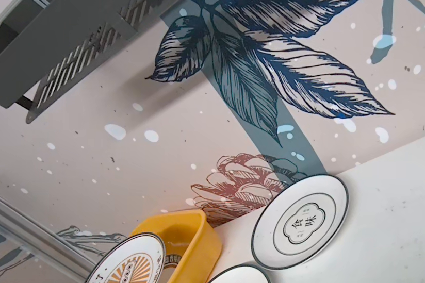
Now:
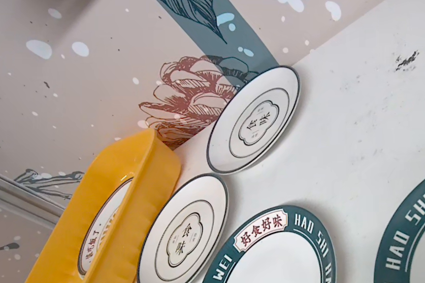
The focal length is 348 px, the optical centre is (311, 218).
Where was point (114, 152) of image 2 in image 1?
[158, 222]
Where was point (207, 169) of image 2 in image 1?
[250, 258]
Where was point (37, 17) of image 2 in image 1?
[121, 108]
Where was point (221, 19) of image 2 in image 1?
[281, 128]
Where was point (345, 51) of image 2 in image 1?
[391, 173]
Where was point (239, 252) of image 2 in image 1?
out of view
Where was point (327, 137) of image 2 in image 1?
[373, 255]
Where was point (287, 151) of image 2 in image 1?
[332, 259]
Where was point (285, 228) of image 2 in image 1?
out of view
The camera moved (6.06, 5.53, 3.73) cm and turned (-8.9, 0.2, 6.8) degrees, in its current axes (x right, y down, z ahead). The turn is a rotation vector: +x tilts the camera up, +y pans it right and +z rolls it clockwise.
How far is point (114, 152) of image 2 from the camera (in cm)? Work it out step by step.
In image 1: (158, 222)
Lens distortion: small
Corrected for the turn = (158, 222) rotated by (8.9, -0.2, -6.8) degrees = (154, 186)
Disparity in x = 154 − 114 = 40 px
Pixels from centre = 154 − 311 = -157 px
Depth = (focal length × move right − pixels from centre × move ahead) ÷ disparity = (348 × 6.06 − (-157) × 3.73) ÷ 40 = (2108.88 − (-585.61)) ÷ 40 = 2694.49 ÷ 40 = 67.4 cm
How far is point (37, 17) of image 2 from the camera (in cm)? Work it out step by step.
In image 1: (121, 108)
Lens distortion: small, but non-square pixels can throw off triangulation
Depth by eye ≈ 50.3 cm
